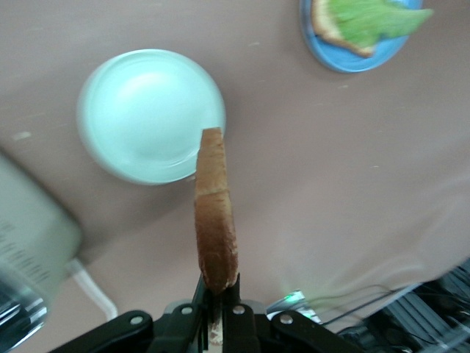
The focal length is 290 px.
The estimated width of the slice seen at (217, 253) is 1.6 cm.
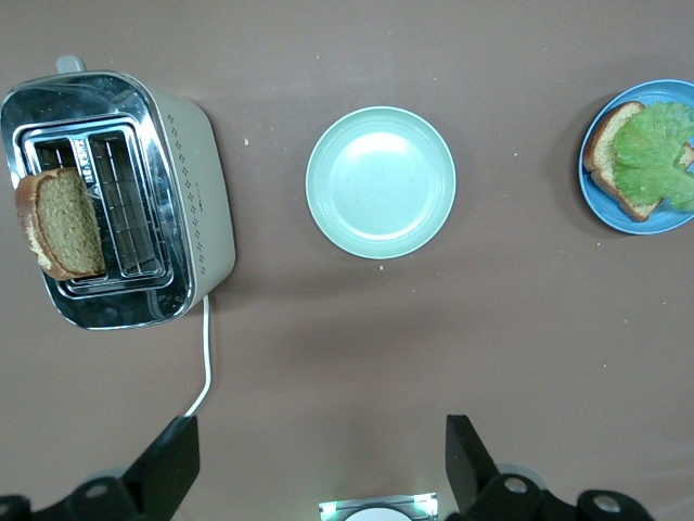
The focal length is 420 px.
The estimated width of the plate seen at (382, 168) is 19.8 cm.
